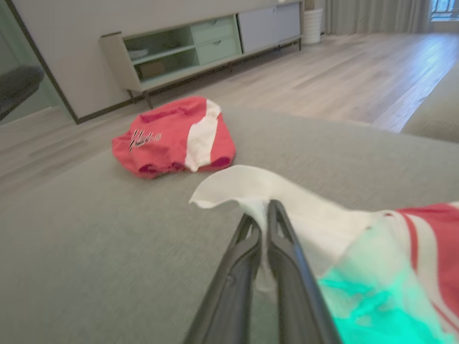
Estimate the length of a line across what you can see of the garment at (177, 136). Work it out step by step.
Actual span ≈ 17.2 cm
Edge pixels: (112, 144), (227, 130)
Apparent span = √((227 - 112)² + (144 - 130)²) = 116 px
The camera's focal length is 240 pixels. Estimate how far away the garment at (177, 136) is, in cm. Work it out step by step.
Depth = focal length · actual span / apparent span = 240 · 17.2 / 116 = 35.6 cm
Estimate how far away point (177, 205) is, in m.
0.26
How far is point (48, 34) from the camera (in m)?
1.49
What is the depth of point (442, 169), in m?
0.24
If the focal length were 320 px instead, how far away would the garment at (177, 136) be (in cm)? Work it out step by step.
Depth = focal length · actual span / apparent span = 320 · 17.2 / 116 = 47.4 cm
